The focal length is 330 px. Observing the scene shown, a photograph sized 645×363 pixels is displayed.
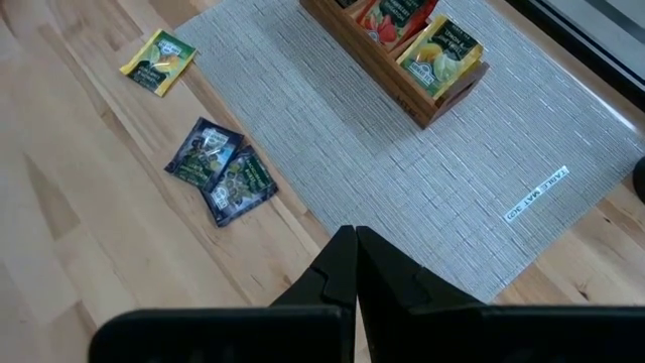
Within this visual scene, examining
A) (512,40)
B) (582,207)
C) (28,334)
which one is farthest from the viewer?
(512,40)

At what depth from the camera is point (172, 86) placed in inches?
15.75

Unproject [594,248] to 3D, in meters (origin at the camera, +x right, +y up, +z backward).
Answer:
(0.290, -0.073, -0.350)

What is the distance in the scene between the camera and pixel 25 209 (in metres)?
0.354

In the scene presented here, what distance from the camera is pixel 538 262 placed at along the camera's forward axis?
345 mm

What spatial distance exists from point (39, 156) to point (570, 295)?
60.6 cm

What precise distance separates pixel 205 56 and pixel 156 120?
0.102 metres

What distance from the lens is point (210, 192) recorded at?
1.183 feet

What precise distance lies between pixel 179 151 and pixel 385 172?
23.8 centimetres

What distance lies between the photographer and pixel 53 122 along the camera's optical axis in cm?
38.4

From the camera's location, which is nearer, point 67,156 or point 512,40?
point 67,156

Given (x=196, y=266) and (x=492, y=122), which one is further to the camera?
(x=492, y=122)

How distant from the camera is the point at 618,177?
0.373m

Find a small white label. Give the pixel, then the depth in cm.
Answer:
[537, 194], 36.7 cm

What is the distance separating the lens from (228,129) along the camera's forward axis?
38.1cm

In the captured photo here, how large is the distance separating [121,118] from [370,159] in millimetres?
301

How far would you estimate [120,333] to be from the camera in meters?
0.034

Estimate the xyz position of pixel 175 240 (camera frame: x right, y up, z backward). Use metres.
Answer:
(-0.163, -0.064, -0.347)
